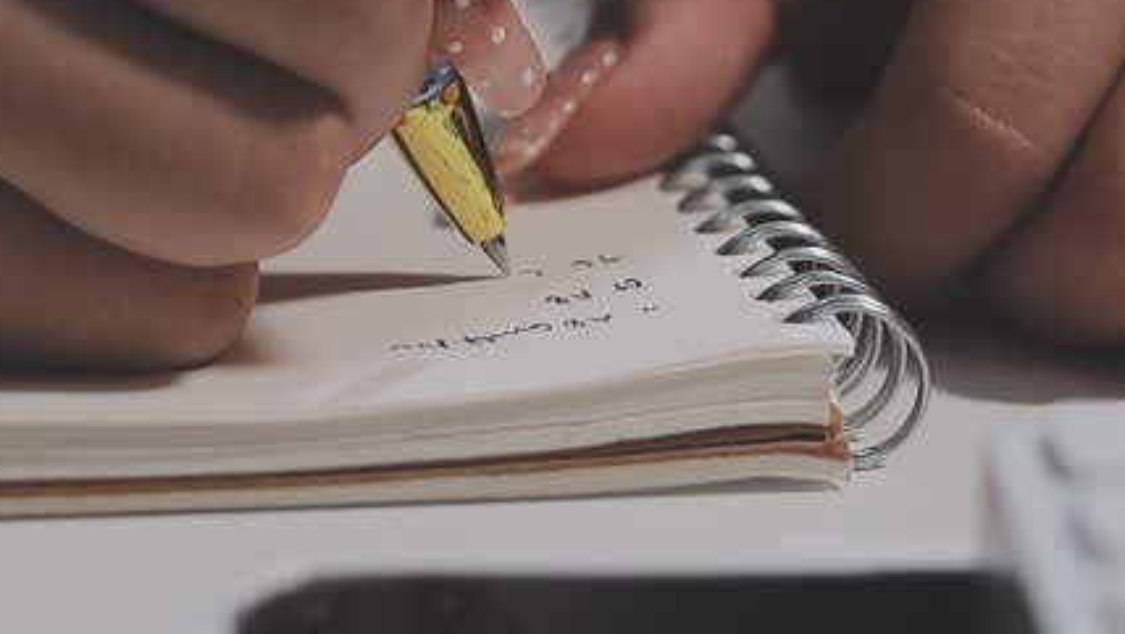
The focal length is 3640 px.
Determine whether the yellow pen tip is wider than 2 centimeters. Write 1 for yes and 0 for no.
Answer:
0
From end to end, how long is the yellow pen tip? Round it.
Answer:
2 centimeters
